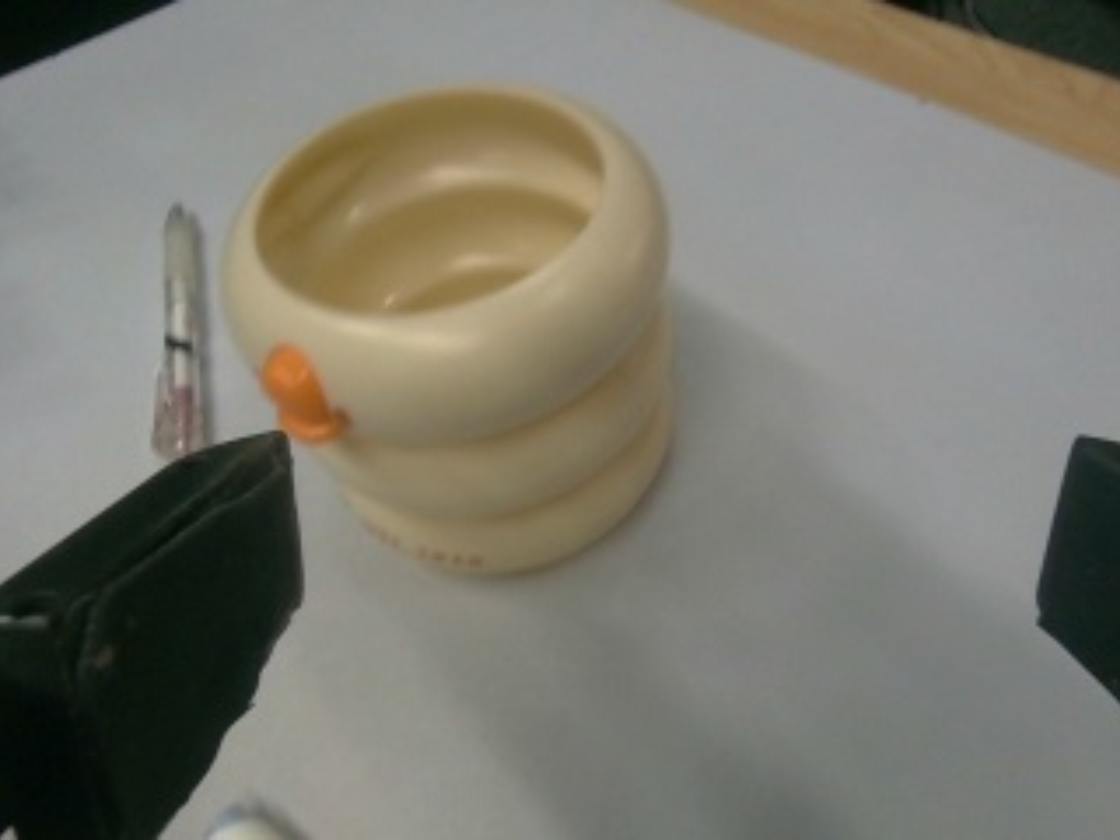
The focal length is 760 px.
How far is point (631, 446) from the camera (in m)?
0.196
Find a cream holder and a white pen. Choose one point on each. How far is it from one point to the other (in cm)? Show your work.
Cream holder: pixel (449, 239), depth ≈ 22.4 cm
White pen: pixel (176, 390), depth ≈ 26.3 cm
Offset across the image ≈ 11.1 cm
Depth offset = 26.3 − 22.4 = 3.9 cm
Total distance = √(offset across the image² + depth offset²) = √(11.1² + 3.9²) = 11.8 cm
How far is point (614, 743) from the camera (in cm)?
18.9
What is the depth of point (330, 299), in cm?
20.4
